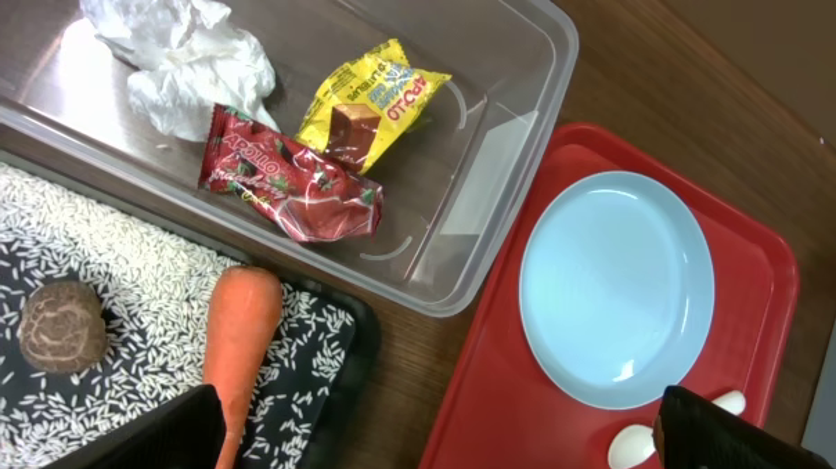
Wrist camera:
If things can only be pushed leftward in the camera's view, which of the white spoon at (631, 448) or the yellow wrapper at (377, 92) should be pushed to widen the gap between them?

The yellow wrapper

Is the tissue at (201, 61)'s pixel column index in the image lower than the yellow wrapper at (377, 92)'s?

Yes

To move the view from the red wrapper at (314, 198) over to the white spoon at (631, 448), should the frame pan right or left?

Right

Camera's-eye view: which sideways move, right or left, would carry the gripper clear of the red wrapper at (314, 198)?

Right

